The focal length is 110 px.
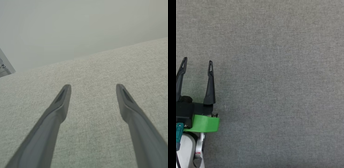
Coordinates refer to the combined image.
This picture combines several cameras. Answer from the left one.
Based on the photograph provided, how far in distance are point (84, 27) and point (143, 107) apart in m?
0.444

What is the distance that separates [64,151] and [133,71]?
0.529 ft

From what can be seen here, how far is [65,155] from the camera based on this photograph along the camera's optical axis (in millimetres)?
120

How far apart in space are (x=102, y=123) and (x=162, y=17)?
0.580 meters

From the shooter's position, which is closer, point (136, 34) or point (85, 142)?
point (85, 142)

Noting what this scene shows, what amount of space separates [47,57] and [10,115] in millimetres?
422

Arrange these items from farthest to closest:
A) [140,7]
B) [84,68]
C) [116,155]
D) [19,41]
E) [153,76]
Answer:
1. [19,41]
2. [140,7]
3. [84,68]
4. [153,76]
5. [116,155]

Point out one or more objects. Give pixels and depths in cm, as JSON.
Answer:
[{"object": "pale wall", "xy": [79, 28], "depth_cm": 48.0}]

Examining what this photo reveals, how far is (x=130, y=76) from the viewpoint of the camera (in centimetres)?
18.7

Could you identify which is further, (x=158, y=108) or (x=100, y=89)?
(x=100, y=89)

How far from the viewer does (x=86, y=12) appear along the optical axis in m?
0.445

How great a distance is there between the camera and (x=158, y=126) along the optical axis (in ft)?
0.386

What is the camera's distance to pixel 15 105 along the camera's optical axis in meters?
0.199

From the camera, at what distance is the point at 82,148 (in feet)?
0.397

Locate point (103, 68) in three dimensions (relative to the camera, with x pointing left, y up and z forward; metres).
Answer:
(-0.040, 0.032, 0.227)

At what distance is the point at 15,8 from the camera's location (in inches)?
16.71

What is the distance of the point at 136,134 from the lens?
65 millimetres

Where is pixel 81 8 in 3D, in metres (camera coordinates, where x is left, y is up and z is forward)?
(0.009, 0.301, 0.436)
